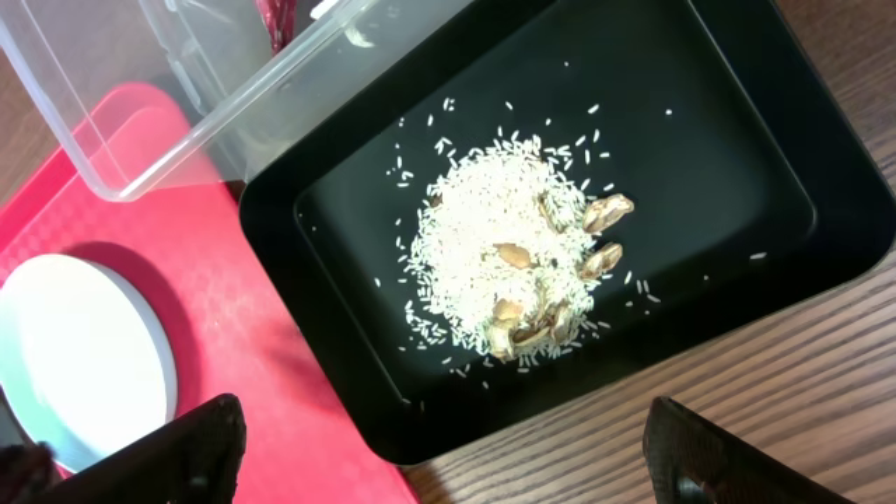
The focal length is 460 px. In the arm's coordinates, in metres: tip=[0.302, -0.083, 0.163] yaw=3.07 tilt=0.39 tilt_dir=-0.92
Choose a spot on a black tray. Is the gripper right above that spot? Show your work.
Black tray: at (748, 175)
Spot straight below the gripper: (522, 275)
Offset right in the image ≈ 0.106 m
Offset up in the image ≈ 0.054 m
Image right, in the arm's axes = (cos(yaw), sin(yaw)) = (cos(3.07), sin(3.07)) = (-0.997, 0.072)
Image up, in the arm's axes = (-sin(yaw), cos(yaw)) = (-0.072, -0.997)
Move = offset right · image right + offset up · image up = 0.106 · (-0.997, 0.072) + 0.054 · (-0.072, -0.997) = (-0.110, -0.046) m
Goal = tip + move = (0.302, -0.083) + (-0.110, -0.046) = (0.192, -0.129) m
Length of the move = √((-0.110)² + (-0.046)²) = 0.119 m
Lined up (within 0.02 m)? 0.119 ≥ 0.02, so no
